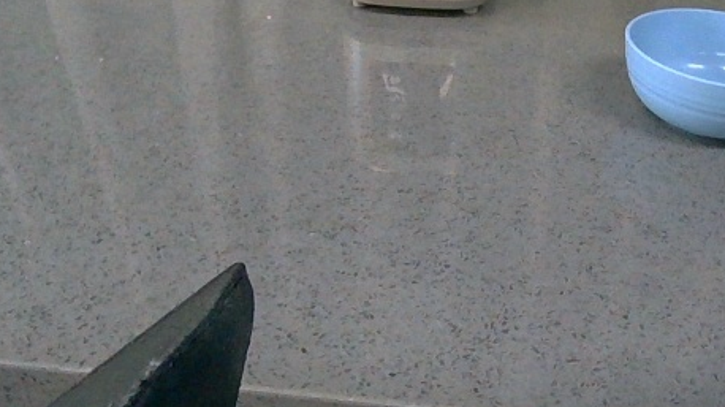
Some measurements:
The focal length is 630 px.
Please report the distance between the lens and the blue bowl at (702, 62).
~48.4cm
Side of the blue bowl at (702, 62) with respect to the end effector: left or right?
Right
